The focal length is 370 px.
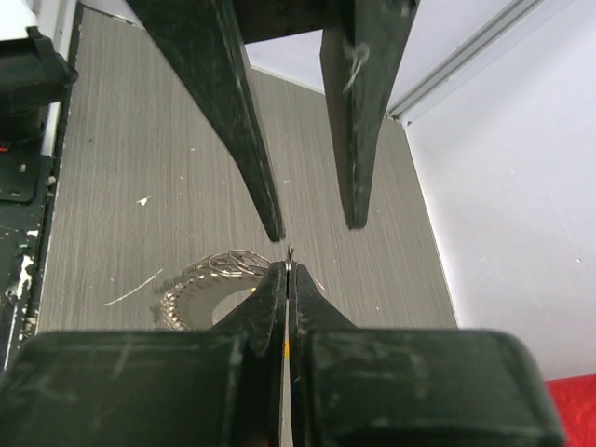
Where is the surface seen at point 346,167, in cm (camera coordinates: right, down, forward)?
(1.7, -1.9, 11.7)

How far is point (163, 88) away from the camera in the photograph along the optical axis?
57.6cm

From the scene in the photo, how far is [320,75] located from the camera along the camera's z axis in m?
0.809

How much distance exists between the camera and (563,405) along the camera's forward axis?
17.77 inches

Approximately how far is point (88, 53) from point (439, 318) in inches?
29.38

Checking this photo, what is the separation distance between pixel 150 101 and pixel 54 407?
596 millimetres

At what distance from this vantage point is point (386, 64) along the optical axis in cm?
9.5

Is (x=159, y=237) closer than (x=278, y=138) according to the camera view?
Yes

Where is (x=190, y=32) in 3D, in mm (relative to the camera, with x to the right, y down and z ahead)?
(-24, -45, 84)

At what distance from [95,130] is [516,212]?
0.718 metres

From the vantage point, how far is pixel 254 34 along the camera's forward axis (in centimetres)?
13.2

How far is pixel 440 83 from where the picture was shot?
0.846 meters

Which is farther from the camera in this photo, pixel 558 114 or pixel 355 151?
pixel 558 114

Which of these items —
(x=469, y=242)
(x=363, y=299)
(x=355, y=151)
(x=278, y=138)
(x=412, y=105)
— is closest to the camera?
(x=355, y=151)

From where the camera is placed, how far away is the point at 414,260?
0.736m

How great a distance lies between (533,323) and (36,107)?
788 mm

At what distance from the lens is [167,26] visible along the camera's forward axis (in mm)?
82
